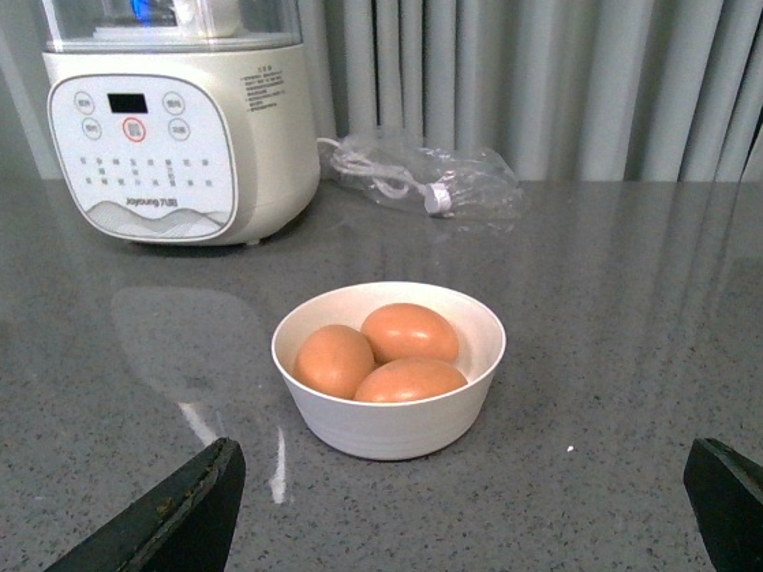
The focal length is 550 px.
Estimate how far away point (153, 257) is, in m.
0.493
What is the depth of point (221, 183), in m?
0.435
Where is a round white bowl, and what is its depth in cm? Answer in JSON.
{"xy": [388, 426], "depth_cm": 23.9}
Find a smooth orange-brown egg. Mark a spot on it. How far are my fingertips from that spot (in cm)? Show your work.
Where the fingertips would meet: at (453, 453), depth ≈ 10.0 cm
Smooth orange-brown egg: at (411, 333), depth ≈ 29.6 cm
Ahead = object depth − fingertip depth = 29.6 − 10.0 = 19.6 cm
Right of the fingertips ≈ -0.8 cm
Down from the fingertips ≈ -2.1 cm
Straight-line distance = √(ahead² + right² + down²) = √(19.6² + (-0.8)² + (-2.1)²) = 19.7 cm
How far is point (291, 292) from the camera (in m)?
0.427
